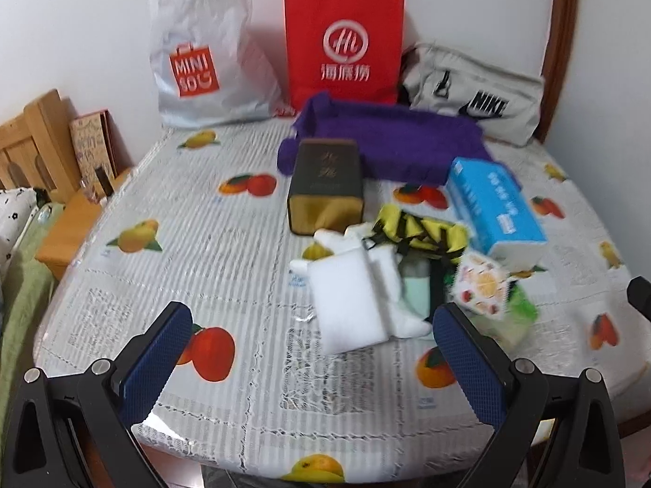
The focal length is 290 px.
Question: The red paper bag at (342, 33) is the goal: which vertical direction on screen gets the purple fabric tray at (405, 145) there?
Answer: up

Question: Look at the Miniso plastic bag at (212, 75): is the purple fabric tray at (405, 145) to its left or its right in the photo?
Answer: right

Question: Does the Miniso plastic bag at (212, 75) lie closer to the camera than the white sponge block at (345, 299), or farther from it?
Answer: farther

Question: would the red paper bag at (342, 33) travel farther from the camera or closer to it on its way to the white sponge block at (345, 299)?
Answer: closer

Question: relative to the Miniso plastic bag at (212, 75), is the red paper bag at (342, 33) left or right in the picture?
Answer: right

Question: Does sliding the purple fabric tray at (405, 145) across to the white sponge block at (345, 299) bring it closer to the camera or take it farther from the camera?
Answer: closer

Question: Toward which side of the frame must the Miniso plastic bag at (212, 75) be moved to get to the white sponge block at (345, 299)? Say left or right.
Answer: right

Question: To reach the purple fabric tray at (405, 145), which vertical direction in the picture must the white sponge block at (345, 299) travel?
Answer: up

